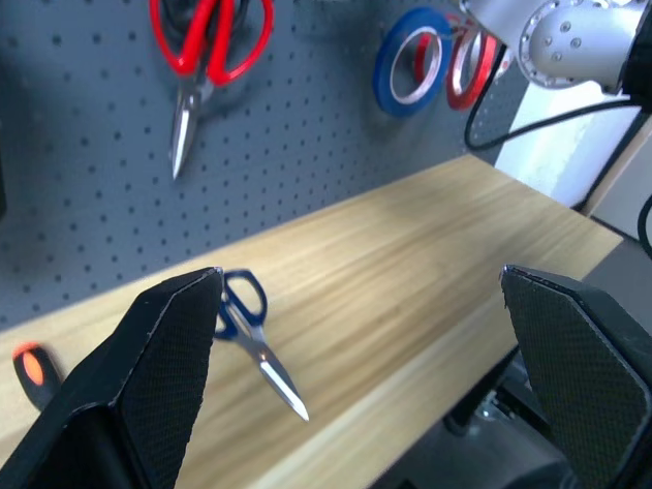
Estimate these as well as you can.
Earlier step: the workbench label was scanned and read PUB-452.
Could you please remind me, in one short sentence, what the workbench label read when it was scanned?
The workbench label read PUB-452.
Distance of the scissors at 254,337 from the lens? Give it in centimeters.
Approximately 38.7 cm
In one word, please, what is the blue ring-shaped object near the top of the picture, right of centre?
Tape
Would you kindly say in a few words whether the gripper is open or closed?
It is open.
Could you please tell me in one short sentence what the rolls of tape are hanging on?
The rolls of tape are hanging on the grey pegboard.
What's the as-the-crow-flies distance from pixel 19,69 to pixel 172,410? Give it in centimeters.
Approximately 28.9 cm
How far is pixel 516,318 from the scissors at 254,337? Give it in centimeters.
Approximately 31.7 cm
